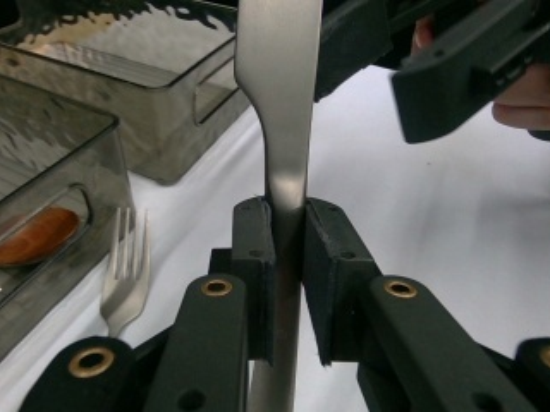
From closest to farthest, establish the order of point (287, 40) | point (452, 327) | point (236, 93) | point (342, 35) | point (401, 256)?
point (452, 327) < point (287, 40) < point (342, 35) < point (401, 256) < point (236, 93)

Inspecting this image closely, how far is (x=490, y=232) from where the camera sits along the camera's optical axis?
26.2 cm

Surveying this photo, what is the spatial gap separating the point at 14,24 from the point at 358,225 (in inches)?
15.59

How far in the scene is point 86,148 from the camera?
0.168m

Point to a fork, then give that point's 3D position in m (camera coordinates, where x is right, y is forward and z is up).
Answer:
(124, 275), at (-0.083, 0.202, -0.039)

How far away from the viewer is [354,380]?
0.597 ft

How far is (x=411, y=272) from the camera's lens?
0.231 meters

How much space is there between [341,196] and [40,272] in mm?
191

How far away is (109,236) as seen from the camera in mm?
209

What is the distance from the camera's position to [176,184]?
26.2 cm

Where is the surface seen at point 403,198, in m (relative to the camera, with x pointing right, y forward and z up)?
(0.092, 0.277, 0.006)

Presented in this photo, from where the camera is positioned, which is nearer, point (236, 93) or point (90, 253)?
point (90, 253)

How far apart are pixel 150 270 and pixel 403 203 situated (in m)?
0.179

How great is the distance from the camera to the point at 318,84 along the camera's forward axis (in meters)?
0.141

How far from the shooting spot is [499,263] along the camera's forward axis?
244 millimetres

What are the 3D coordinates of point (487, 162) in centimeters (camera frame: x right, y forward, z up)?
(17.5, 31.9, 3.6)

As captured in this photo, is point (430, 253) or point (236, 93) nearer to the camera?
point (430, 253)

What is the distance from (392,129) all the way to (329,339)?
29.3 centimetres

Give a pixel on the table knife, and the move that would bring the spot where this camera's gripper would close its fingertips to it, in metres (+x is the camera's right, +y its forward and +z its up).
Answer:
(279, 129), offset (-0.002, -0.017, 0.027)
